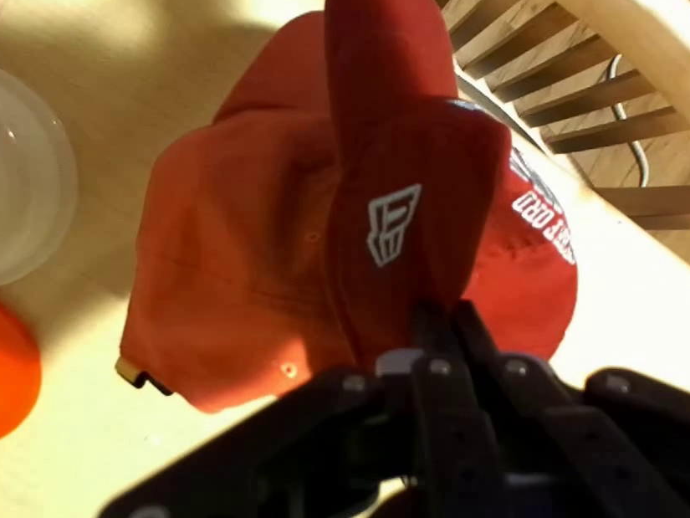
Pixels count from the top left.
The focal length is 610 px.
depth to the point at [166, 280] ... 11.3 inches
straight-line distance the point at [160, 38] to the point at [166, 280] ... 12.9 inches
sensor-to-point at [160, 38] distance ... 21.0 inches
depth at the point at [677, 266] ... 23.7 inches
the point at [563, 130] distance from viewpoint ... 30.6 inches
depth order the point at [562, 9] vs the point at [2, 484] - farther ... The point at [2, 484]
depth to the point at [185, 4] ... 20.8 inches
